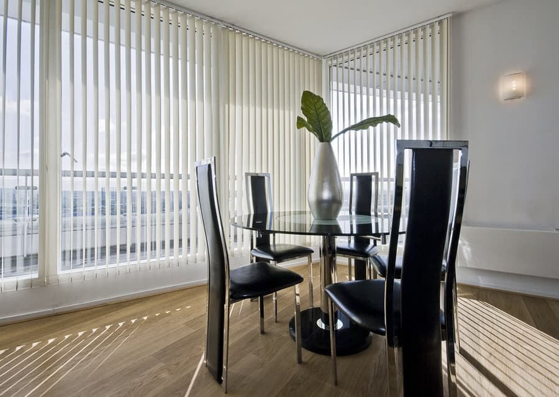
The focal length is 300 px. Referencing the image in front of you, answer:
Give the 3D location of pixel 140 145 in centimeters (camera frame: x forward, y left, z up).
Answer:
(260, 122, 47)

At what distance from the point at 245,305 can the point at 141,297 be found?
3.15 ft

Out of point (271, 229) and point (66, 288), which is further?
point (66, 288)

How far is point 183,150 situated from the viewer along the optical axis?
284 cm

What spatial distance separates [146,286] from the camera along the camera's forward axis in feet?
8.81

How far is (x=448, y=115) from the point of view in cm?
307

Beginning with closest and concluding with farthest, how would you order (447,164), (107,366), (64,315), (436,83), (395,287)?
1. (447,164)
2. (395,287)
3. (107,366)
4. (64,315)
5. (436,83)

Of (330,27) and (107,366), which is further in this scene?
(330,27)

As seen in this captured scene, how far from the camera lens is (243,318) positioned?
7.18ft

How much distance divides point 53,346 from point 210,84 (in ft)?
8.21

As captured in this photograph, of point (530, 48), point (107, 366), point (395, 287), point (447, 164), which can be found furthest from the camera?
point (530, 48)

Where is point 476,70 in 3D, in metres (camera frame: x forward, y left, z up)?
(2.95, -1.96, 1.27)

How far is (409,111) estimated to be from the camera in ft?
10.9

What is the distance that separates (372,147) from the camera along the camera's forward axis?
3629 millimetres

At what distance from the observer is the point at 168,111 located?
108 inches

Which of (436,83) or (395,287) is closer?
(395,287)

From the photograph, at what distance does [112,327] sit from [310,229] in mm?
1614

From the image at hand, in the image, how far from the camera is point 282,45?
358 centimetres

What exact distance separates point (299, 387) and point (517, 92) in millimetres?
3039

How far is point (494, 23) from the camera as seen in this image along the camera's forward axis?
2.84 meters

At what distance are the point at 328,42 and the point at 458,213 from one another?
10.7ft

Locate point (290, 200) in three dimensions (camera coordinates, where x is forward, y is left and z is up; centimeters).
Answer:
(373, -14, -3)

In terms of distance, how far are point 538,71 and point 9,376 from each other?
14.2 feet
